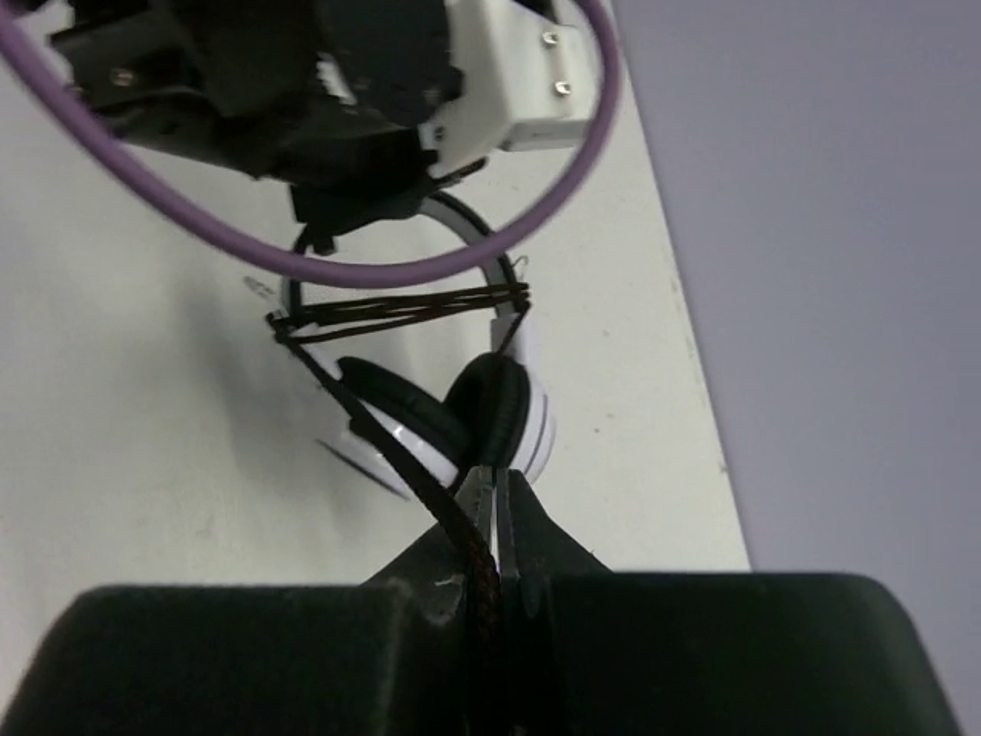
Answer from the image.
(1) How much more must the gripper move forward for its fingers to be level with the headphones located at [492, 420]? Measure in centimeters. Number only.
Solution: 12.9
